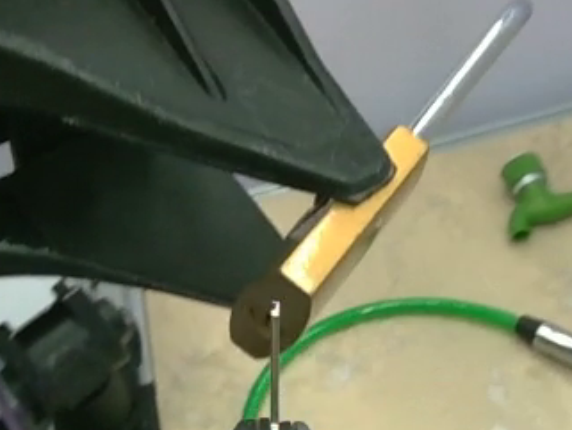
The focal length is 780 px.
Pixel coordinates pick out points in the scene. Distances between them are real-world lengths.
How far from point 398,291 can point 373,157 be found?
520mm

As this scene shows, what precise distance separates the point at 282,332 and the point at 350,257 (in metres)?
0.027

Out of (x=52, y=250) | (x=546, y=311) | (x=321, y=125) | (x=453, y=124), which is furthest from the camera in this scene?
(x=453, y=124)

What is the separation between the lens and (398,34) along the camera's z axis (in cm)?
78.3

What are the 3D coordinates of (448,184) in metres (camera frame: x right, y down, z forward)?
(0.156, -0.028, 0.755)

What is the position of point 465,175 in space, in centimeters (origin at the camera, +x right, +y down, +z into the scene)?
(17.5, -3.7, 76.1)

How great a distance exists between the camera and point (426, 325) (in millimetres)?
633

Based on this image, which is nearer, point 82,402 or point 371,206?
point 371,206

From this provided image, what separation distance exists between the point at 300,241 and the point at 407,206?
598mm

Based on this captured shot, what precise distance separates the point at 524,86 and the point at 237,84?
2.449ft

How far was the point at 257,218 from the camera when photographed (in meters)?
0.218

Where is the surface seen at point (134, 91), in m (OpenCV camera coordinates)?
(-0.029, -0.023, 0.151)

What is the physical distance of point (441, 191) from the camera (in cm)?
75.0

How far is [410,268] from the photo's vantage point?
682 millimetres

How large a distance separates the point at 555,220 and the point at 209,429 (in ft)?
1.154

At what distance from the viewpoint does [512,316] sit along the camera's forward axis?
61.0 cm

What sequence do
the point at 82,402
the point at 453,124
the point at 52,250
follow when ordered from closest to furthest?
1. the point at 52,250
2. the point at 82,402
3. the point at 453,124

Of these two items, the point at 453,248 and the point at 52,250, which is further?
the point at 453,248

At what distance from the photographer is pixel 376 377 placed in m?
0.603

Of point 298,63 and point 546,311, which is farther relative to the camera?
point 546,311

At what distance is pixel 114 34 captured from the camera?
0.527 feet

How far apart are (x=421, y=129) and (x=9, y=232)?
109mm

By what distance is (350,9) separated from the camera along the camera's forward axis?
75.6 cm
